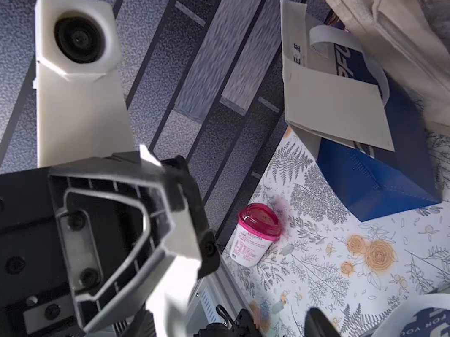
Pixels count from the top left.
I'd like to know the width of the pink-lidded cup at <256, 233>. Around 8.1cm
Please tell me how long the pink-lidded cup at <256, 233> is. Around 13.1cm
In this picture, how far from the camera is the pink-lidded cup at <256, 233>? Around 56.9cm
